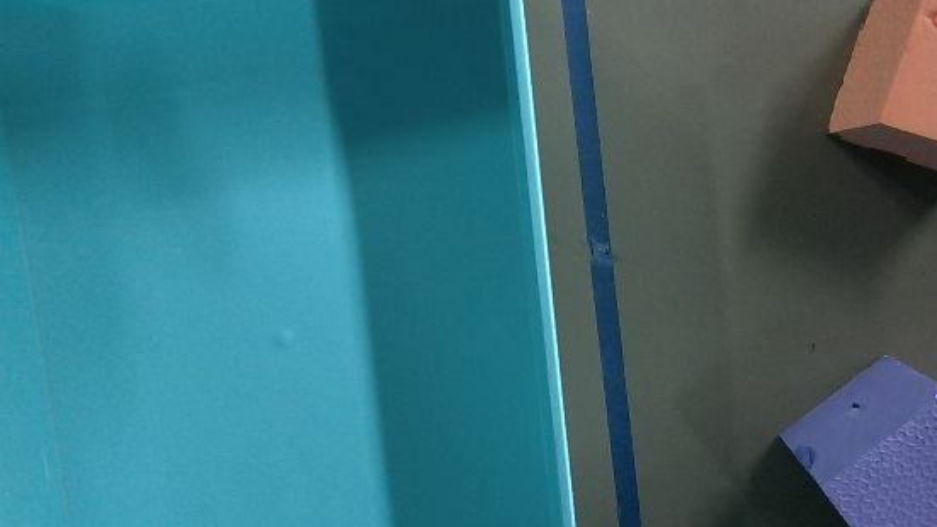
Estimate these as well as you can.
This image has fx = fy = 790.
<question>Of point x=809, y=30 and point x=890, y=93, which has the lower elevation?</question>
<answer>Point x=809, y=30</answer>
